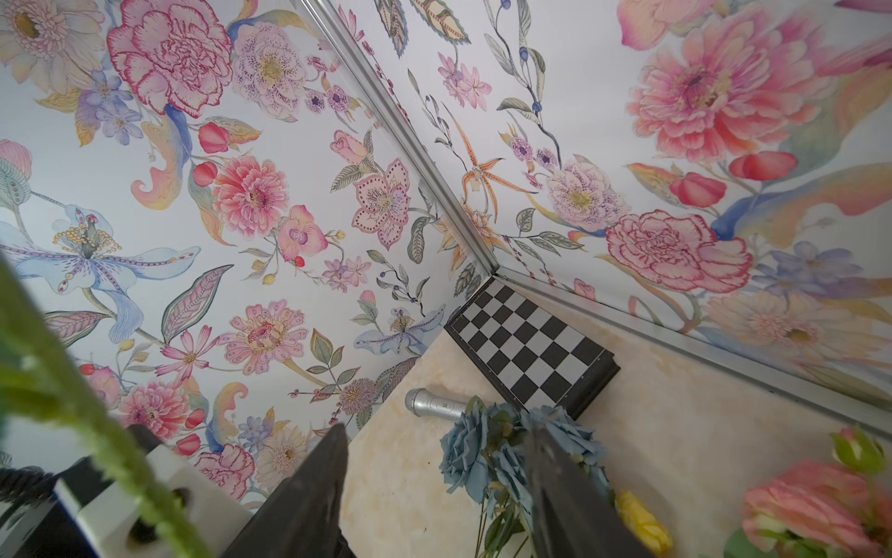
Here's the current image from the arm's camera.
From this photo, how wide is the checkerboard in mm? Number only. 158
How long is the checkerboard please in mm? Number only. 316
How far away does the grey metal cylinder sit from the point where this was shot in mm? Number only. 599
